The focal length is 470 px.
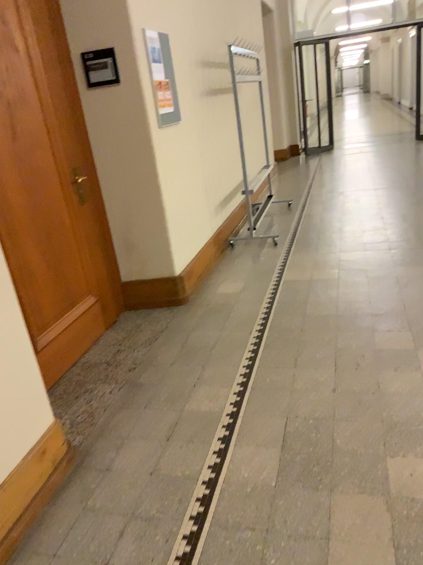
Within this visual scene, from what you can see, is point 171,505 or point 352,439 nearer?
point 171,505

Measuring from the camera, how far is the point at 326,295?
10.7ft

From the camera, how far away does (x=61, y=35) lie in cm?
286

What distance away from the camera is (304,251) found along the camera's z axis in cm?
416

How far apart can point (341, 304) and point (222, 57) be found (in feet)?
9.52

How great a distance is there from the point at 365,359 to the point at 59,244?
1830 mm

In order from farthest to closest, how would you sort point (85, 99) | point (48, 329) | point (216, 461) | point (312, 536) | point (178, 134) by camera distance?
1. point (178, 134)
2. point (85, 99)
3. point (48, 329)
4. point (216, 461)
5. point (312, 536)

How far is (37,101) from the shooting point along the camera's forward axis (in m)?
2.57

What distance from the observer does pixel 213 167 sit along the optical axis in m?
4.45

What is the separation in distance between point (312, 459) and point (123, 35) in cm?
257

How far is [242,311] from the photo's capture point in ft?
10.5

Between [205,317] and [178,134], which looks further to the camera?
[178,134]

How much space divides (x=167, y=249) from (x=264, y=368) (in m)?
1.23

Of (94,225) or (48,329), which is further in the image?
(94,225)

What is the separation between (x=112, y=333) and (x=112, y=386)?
645 mm

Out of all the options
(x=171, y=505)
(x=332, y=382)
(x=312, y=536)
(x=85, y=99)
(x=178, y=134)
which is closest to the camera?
(x=312, y=536)

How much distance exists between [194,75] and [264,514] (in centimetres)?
345

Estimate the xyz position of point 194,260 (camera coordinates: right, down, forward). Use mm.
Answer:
(-136, -129, 3828)

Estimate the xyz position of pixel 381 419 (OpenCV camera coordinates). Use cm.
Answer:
(73, 61, 200)

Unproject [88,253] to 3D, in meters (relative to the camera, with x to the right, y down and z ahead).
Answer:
(-0.80, -0.15, 3.05)

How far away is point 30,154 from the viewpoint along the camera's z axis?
251 cm

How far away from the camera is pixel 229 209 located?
4.84 m

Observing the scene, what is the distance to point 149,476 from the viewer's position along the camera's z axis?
73.9 inches
